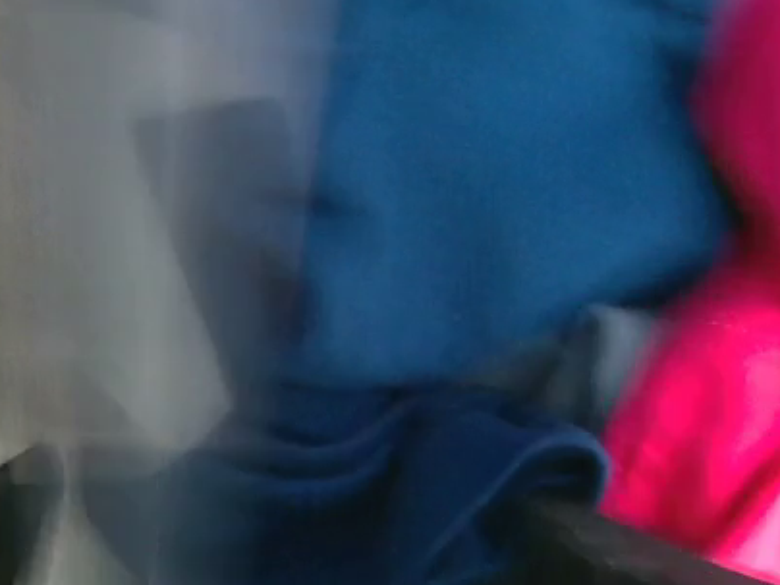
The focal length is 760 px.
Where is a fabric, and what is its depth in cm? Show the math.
Location: (514, 176)
Edge pixels: (324, 124), (706, 164)
Size in pixels = sqrt((706 - 324)**2 + (164 - 124)**2) = 384 px
Physical size ~ 6.4 cm
Depth = focal length * physical size / size in pixels = 760 * 6.4 / 384 = 12.7 cm
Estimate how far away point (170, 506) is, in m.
0.140
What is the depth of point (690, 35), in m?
0.122
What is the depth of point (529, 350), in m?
0.128
